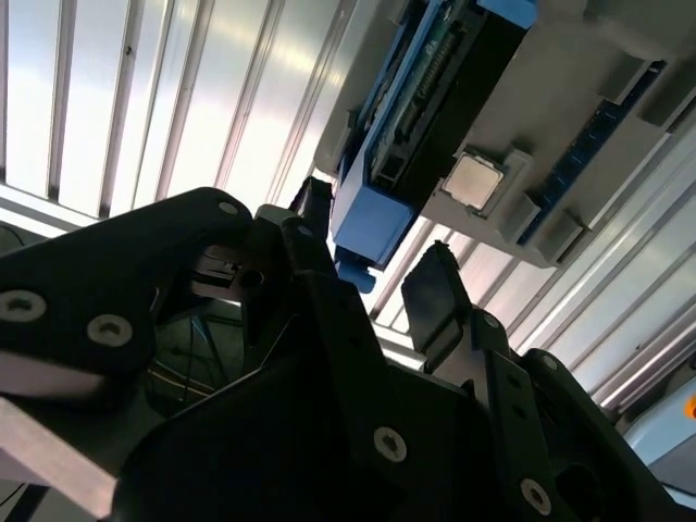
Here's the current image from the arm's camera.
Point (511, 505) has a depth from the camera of 6.4 centimeters.
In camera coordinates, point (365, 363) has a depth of 7.7 centimeters.
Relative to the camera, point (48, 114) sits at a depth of 30.4 centimeters.
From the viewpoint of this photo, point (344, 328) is 8.2 centimeters away.
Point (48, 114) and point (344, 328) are 32.8 centimeters apart.
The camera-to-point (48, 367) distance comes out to 5.6 centimeters.
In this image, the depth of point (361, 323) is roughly 8.6 centimeters.
